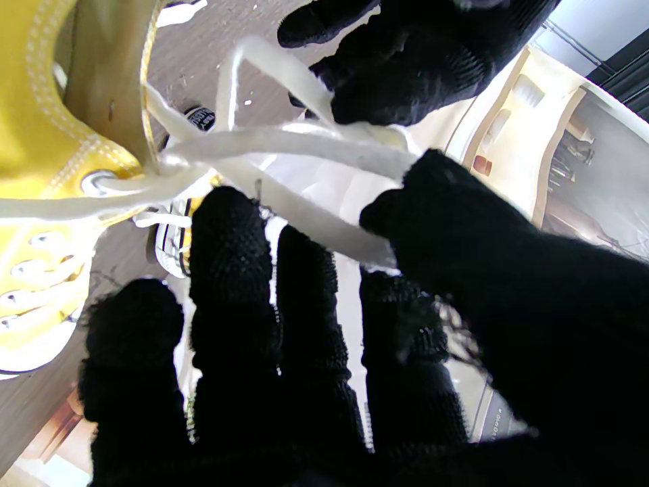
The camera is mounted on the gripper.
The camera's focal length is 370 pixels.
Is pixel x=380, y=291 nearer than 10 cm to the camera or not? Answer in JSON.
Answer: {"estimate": false}
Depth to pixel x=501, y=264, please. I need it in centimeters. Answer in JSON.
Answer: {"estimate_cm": 6.4}
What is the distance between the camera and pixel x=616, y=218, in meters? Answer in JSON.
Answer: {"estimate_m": 0.826}
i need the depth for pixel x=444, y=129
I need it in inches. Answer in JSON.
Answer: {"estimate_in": 29.7}
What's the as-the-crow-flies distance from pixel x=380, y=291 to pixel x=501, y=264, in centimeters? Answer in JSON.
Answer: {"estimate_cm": 6.0}
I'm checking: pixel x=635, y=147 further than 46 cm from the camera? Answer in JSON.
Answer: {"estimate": true}
